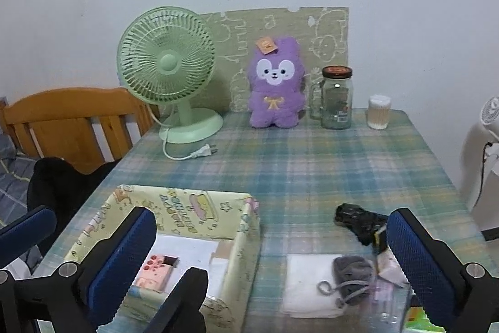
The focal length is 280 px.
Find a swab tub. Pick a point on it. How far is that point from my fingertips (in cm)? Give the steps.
Where the fingertips would meet: pixel (272, 207), depth ≈ 12.9 cm
Swab tub: pixel (379, 113), depth ≈ 63.1 cm
Forward = object depth - fingertip depth = 63.1 - 12.9 = 50.2 cm
Right of the fingertips ≈ 25.8 cm
Down from the fingertips ≈ -7.8 cm
Straight-line distance = sqrt(forward^2 + right^2 + down^2) = sqrt(50.2^2 + 25.8^2 + (-7.8)^2) = 57.0 cm
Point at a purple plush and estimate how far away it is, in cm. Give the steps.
Pixel: (275, 90)
Opposite edges: (275, 41), (276, 126)
Apparent span = sqrt((276 - 275)^2 + (126 - 41)^2) = 85 px
Real span ≈ 21.3 cm
Depth = focal length * real span / apparent span = 280 * 21.3 / 85 = 70.2 cm
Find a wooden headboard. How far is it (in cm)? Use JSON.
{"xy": [64, 127], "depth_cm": 84.9}
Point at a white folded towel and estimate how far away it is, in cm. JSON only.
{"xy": [309, 289], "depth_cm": 27.8}
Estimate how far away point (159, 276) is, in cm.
30.3
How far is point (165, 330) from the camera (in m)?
0.07
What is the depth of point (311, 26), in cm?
67.0
